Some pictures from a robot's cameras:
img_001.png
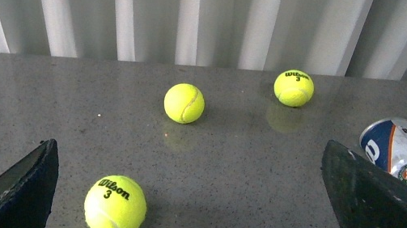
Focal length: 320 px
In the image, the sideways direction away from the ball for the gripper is right.
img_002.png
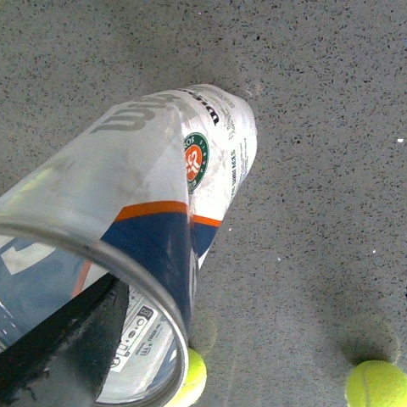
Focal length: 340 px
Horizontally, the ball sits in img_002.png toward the right.
